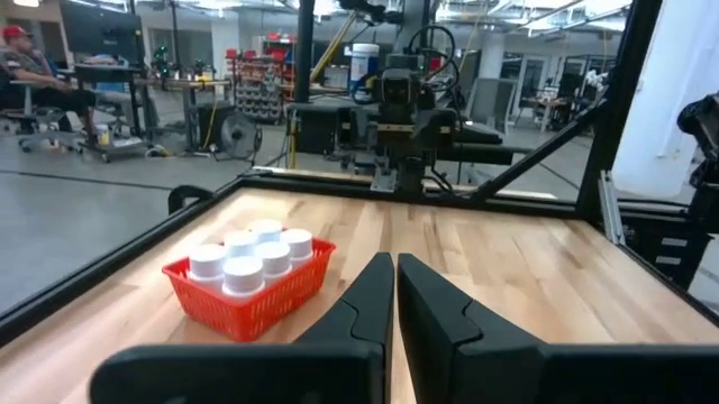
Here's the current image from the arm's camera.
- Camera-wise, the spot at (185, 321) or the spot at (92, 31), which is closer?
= spot at (185, 321)
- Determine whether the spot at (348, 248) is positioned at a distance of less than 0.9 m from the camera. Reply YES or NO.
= YES
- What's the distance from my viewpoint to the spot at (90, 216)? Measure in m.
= 2.17
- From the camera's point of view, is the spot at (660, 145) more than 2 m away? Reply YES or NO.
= YES
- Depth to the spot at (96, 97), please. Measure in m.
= 3.30
